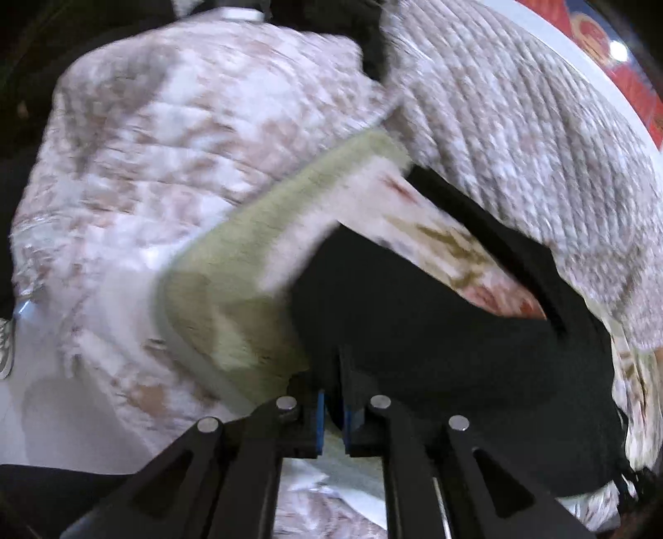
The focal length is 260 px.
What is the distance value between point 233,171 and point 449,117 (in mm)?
429

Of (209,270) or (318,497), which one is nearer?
(318,497)

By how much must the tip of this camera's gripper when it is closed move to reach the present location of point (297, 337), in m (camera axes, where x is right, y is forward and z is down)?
(-0.017, 0.012, -0.005)

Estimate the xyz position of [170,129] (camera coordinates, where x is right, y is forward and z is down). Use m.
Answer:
(-0.112, 0.131, -0.111)

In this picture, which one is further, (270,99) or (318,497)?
(270,99)

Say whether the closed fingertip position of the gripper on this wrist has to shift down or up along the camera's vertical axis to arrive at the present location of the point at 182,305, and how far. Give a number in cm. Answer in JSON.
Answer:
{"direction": "up", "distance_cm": 2.3}

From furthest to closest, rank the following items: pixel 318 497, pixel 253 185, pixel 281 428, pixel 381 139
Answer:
pixel 381 139, pixel 253 185, pixel 318 497, pixel 281 428

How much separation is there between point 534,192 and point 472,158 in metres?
0.17

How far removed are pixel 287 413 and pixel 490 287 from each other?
0.937 feet

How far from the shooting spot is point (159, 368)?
0.11 meters

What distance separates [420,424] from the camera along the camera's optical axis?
6.9cm

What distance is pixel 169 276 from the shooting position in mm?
135

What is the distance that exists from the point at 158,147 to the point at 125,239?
0.07 m

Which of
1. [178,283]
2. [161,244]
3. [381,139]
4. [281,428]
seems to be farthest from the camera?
[381,139]

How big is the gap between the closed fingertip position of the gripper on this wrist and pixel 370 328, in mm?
35

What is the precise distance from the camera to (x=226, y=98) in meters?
0.14

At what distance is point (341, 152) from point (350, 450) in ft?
1.02

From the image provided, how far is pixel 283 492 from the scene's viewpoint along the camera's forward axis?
94 millimetres

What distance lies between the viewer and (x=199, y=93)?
125 mm

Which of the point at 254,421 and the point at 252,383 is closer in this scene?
the point at 254,421

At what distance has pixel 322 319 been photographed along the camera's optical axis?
0.14 metres

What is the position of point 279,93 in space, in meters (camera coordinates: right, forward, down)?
(-0.042, 0.172, -0.166)

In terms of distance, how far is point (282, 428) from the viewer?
2.70 inches

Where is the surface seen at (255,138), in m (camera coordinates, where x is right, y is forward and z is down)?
(-0.059, 0.175, -0.118)

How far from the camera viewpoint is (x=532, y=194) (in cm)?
38.6

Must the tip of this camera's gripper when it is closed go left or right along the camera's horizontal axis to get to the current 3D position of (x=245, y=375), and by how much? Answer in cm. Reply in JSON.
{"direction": "left", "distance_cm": 4.2}

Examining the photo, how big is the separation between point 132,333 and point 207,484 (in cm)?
11.0
